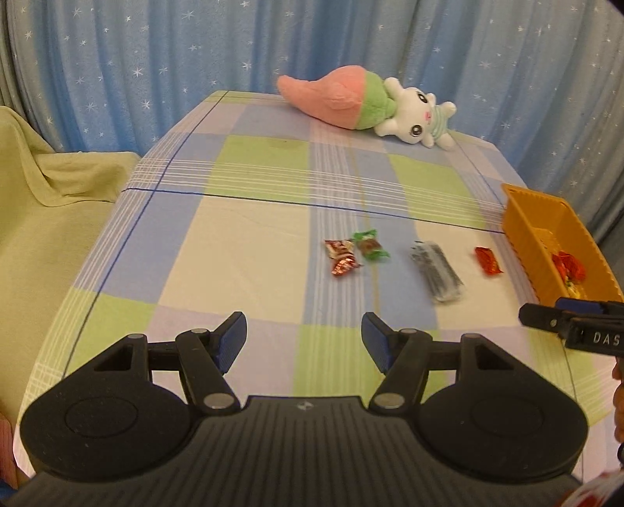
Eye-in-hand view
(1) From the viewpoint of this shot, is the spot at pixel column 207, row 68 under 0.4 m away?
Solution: Nope.
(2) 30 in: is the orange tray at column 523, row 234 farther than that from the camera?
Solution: Nope.
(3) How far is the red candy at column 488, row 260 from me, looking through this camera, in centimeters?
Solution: 34.5 cm.
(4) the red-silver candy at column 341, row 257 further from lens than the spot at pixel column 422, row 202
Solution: Nope.
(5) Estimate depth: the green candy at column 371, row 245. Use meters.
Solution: 0.339 m.
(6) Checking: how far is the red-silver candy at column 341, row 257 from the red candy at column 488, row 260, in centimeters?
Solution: 21.3 cm.
